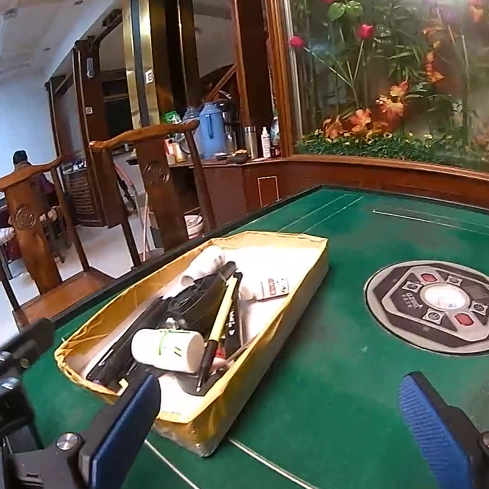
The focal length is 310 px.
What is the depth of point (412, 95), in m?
1.082
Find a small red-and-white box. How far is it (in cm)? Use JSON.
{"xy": [274, 289], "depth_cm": 34.9}
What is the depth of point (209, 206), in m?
1.261
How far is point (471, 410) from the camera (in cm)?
19.7
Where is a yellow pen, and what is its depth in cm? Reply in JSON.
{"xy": [221, 317], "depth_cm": 27.5}
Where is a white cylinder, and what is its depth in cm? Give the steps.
Pixel: (167, 349)
Edges: (164, 370), (170, 328)
Size in the image = sqrt((170 - 164)^2 + (370 - 328)^2) = 42 px
Physical size ≈ 3.3 cm
Distance from the camera = focal length * physical size / size in the image = 310 * 3.3 / 42 = 24.4 cm
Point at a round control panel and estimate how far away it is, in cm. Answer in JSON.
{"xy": [442, 306], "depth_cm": 31.5}
